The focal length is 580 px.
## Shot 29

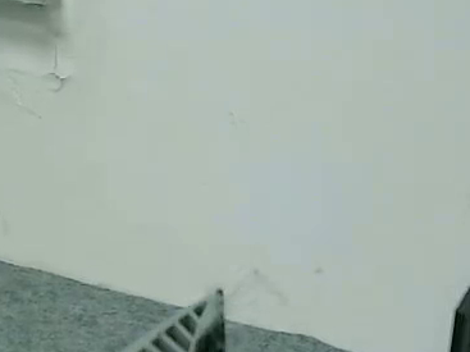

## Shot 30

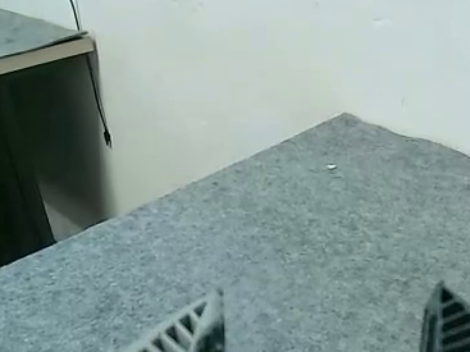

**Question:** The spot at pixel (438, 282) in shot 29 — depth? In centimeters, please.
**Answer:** 43.1

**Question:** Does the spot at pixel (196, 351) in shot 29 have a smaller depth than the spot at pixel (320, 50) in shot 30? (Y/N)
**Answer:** Y

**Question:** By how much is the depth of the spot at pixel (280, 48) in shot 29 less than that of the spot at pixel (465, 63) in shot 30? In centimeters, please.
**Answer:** 6.5

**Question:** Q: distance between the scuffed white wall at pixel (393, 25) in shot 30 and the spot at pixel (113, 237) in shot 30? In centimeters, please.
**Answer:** 31.8

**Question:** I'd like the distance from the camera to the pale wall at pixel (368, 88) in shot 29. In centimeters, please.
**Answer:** 41.4

